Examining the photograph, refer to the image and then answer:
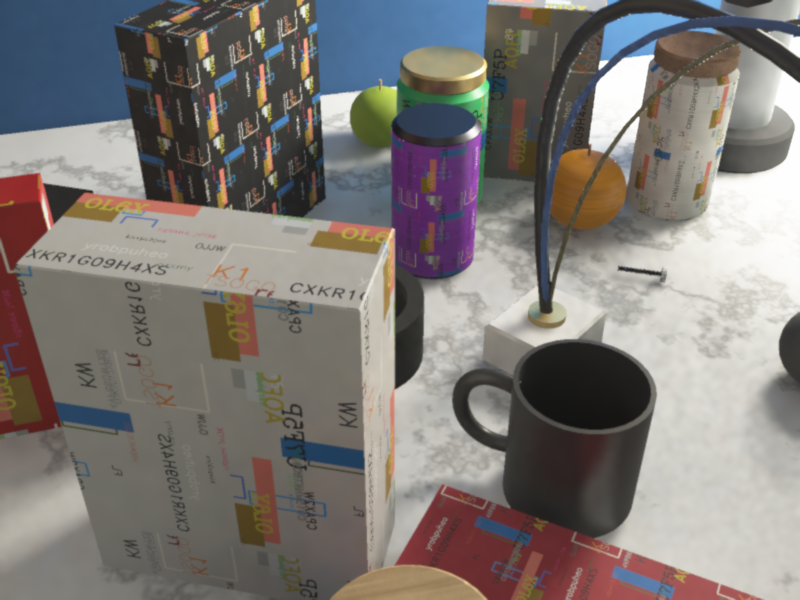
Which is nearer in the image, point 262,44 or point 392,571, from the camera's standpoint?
point 392,571

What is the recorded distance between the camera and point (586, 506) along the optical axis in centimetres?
50.4

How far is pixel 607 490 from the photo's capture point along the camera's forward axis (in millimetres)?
499

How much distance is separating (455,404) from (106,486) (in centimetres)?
20.0

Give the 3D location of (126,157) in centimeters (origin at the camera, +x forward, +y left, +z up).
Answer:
(88.5, 26.2, 13.6)

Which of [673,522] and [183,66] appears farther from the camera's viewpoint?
[183,66]

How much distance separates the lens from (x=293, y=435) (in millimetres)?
412

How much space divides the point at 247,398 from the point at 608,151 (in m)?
0.283

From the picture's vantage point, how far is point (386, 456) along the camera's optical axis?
18.49 inches

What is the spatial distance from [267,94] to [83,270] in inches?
13.60

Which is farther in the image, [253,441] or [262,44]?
[262,44]

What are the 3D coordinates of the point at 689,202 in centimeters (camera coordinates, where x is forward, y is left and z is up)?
(77.6, -24.3, 8.2)

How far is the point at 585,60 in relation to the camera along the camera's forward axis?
2.533 ft

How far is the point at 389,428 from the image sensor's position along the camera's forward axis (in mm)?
468

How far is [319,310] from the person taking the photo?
0.366 metres

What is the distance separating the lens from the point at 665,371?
63.7cm

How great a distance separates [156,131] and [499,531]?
0.369m
